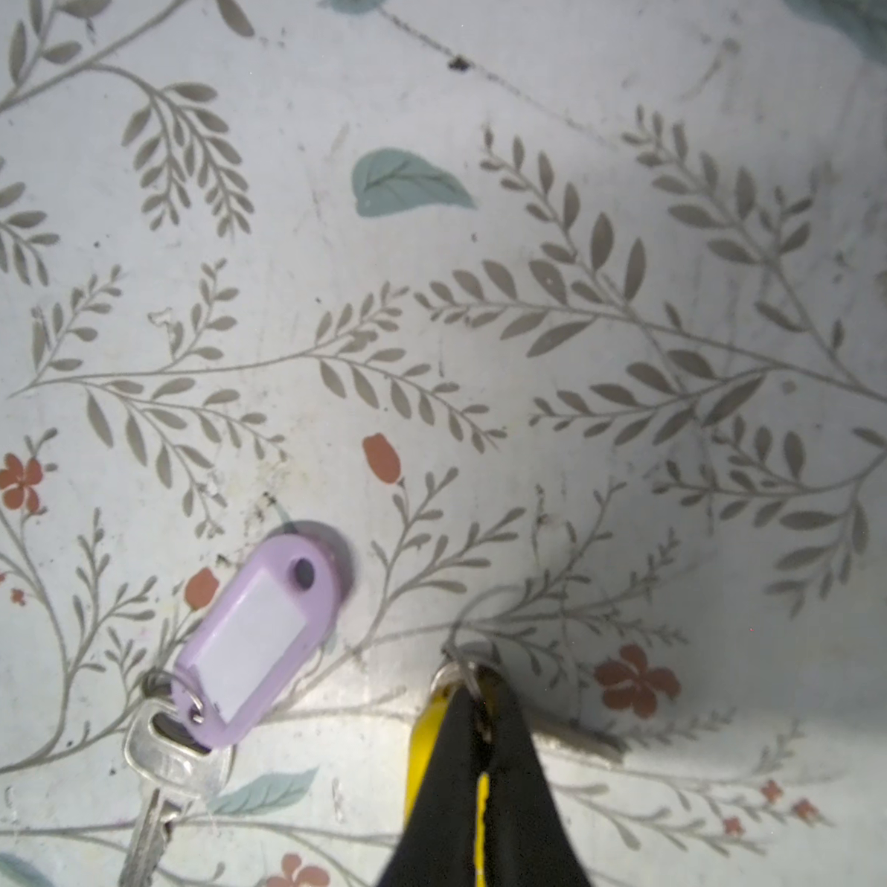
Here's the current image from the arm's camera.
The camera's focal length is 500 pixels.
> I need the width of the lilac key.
0.023 m
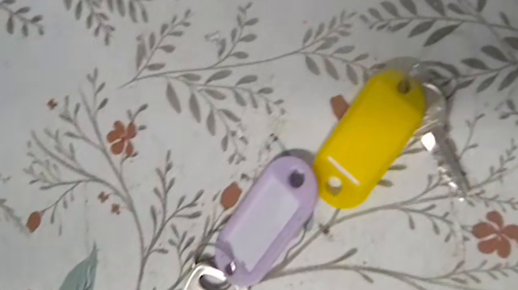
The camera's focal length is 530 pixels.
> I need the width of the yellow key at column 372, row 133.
0.022 m
